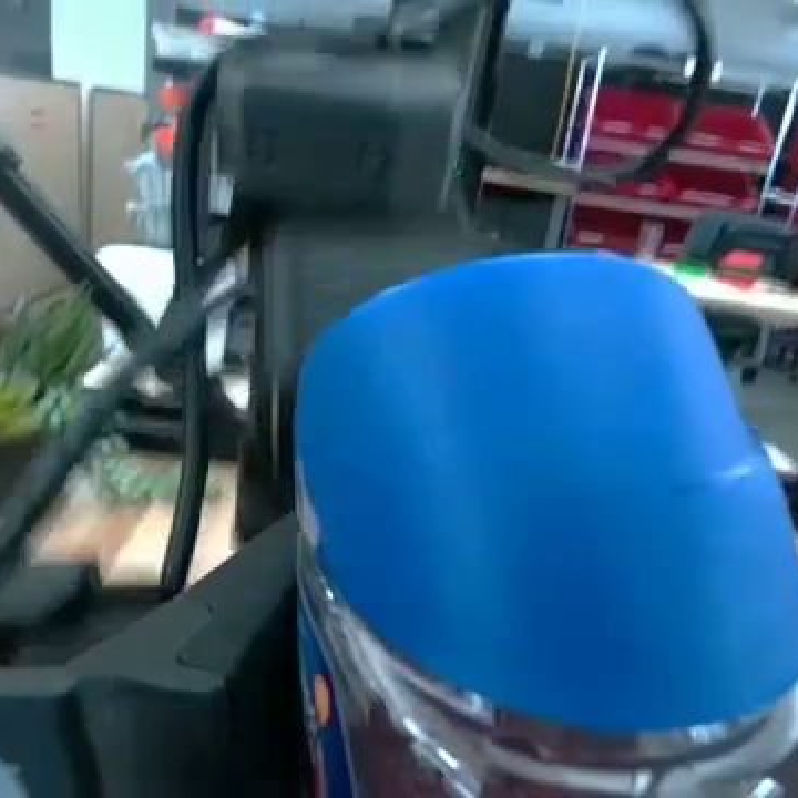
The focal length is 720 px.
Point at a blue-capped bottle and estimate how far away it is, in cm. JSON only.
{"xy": [559, 617], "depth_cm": 5.5}
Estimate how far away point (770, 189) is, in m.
4.04
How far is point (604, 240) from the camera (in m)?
3.90
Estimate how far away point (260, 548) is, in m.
0.09
